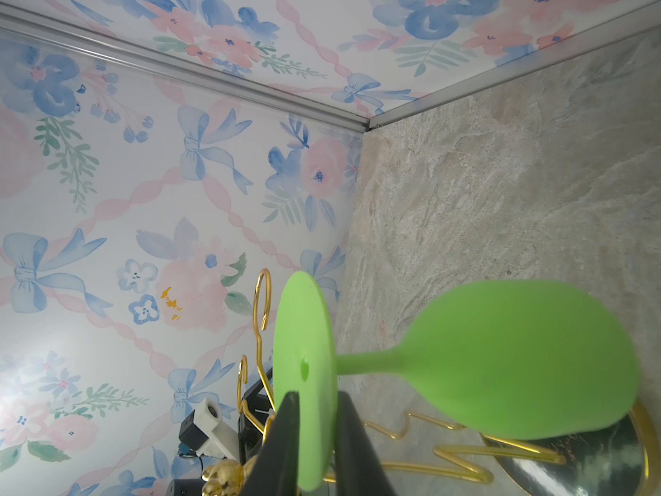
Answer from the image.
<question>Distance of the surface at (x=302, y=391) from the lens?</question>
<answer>It's 4.1 in away.</answer>
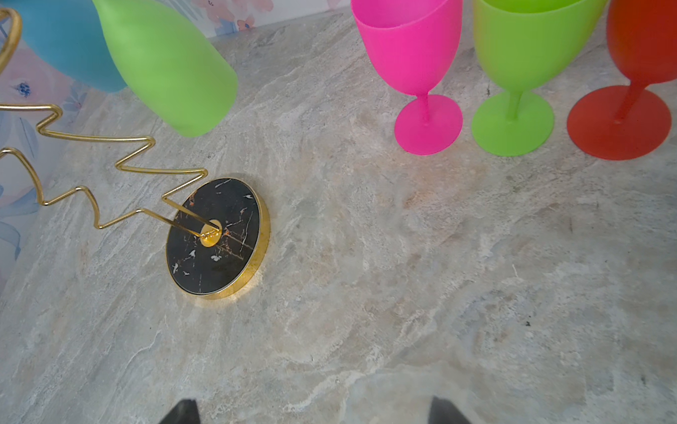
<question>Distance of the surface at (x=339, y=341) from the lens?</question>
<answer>It's 13.6 in away.</answer>
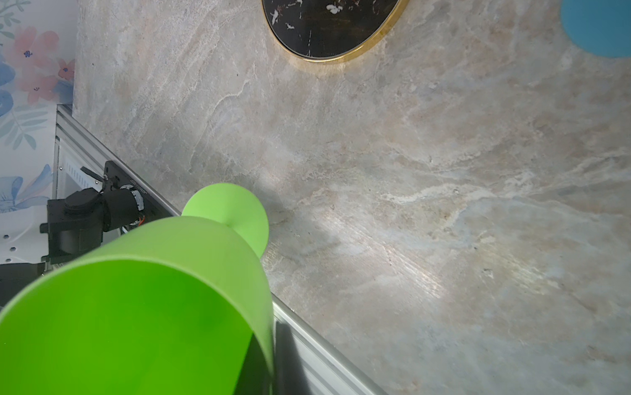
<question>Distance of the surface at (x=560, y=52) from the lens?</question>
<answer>It's 9.3 in away.</answer>
